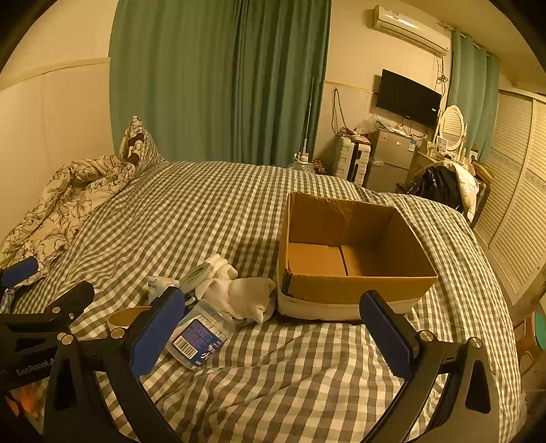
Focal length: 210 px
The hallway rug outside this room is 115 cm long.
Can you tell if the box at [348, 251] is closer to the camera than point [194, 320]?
no
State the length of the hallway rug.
115 cm
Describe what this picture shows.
Black gripper arms reach over a bed with a checkered cover, which holds an open cardboard box and a small pile of items, in a room with green curtains, a wall-mounted screen and an air conditioner.
